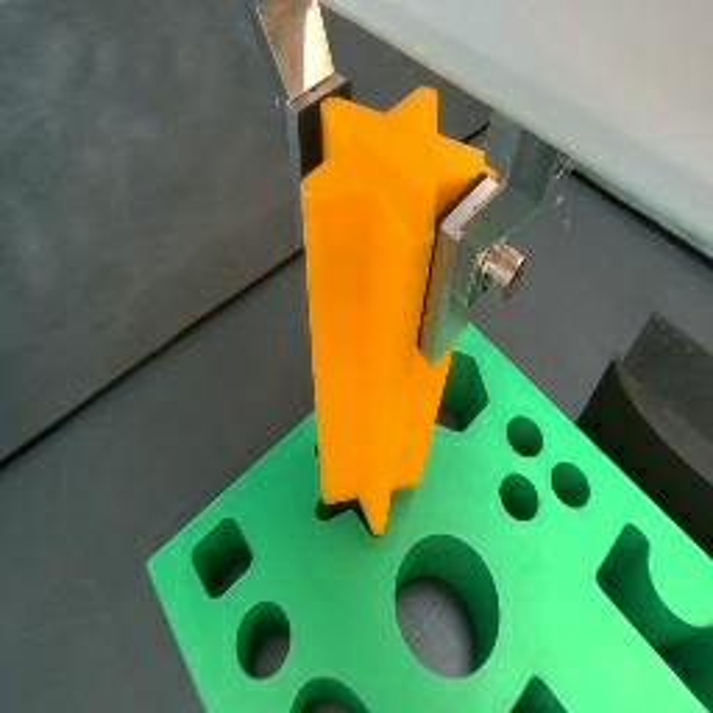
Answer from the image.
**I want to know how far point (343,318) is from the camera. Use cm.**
about 14.2cm

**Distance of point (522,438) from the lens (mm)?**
about 285mm

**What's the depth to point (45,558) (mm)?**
about 282mm

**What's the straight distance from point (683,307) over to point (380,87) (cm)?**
about 33.5cm

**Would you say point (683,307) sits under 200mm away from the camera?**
no

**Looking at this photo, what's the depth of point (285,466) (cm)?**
about 25.9cm

